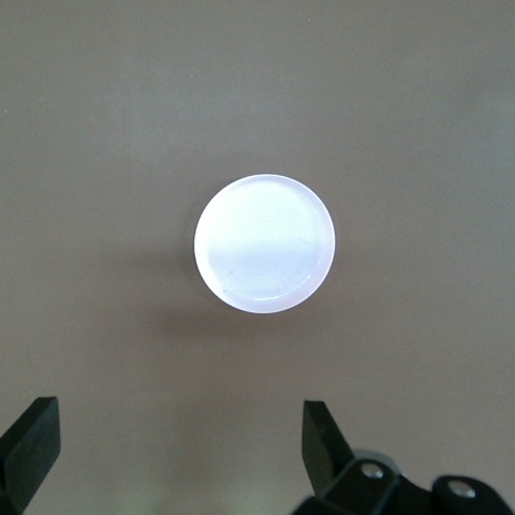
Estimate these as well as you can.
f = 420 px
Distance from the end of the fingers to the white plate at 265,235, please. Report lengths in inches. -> Something like 16.1 in.
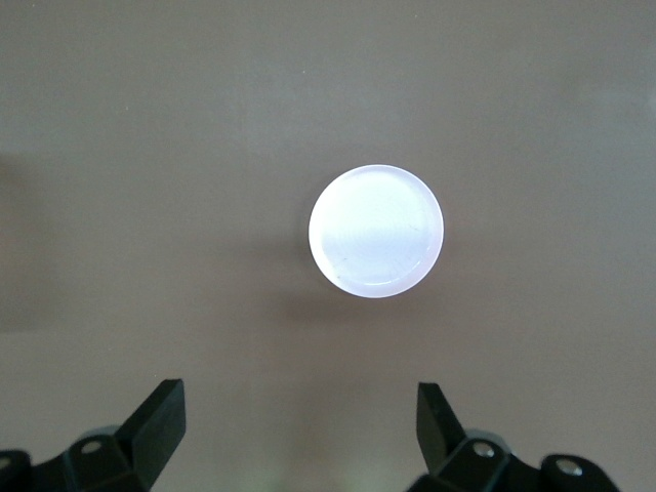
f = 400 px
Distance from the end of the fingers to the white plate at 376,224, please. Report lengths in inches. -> Something like 16.1 in.
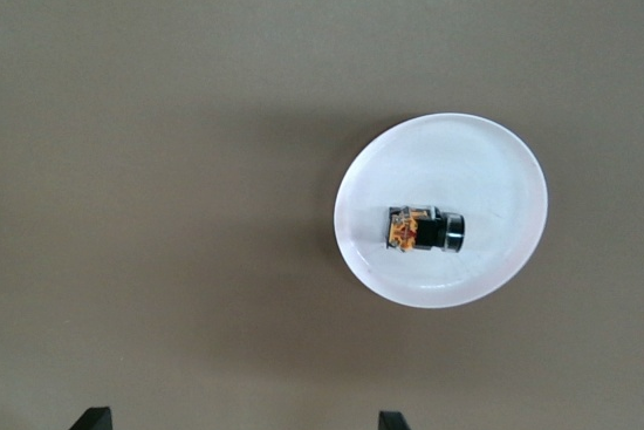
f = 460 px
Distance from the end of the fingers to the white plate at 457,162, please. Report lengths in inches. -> Something like 12.7 in.
